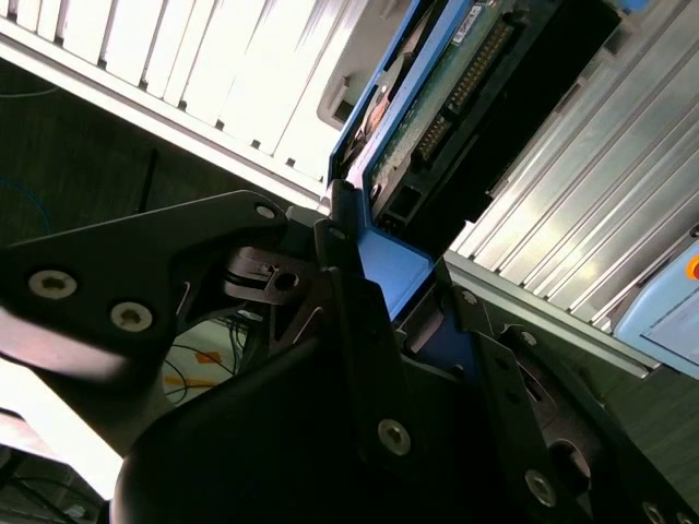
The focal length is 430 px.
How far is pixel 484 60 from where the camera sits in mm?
112

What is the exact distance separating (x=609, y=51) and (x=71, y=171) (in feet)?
4.836

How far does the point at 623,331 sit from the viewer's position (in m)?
0.521

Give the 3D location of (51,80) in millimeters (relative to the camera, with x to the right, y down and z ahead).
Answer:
(-286, -173, 412)

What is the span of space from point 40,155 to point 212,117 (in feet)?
3.983

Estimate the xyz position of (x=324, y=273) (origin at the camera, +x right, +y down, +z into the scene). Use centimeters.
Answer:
(-0.5, 0.3, 10.0)

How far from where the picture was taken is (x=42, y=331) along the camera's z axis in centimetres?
6.2

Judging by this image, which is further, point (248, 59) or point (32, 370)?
point (248, 59)

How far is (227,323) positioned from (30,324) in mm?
1435

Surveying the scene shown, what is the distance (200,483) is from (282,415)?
0.054 feet

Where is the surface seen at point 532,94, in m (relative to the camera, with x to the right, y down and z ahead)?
(0.048, -0.043, 0.112)

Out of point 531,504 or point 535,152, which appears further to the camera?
point 535,152

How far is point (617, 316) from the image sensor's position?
20.72 inches

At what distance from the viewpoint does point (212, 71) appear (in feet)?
1.353

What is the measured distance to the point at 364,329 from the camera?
86 millimetres

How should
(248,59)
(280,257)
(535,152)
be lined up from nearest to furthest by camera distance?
1. (280,257)
2. (248,59)
3. (535,152)

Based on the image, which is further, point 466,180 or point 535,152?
point 535,152

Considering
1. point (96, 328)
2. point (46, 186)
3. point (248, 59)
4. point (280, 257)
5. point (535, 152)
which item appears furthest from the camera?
point (46, 186)

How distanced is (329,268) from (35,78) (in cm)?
149.2

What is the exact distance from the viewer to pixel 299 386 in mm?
75

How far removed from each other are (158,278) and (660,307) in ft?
1.918

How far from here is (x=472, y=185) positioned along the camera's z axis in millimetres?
126

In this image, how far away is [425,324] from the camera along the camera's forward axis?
0.131m
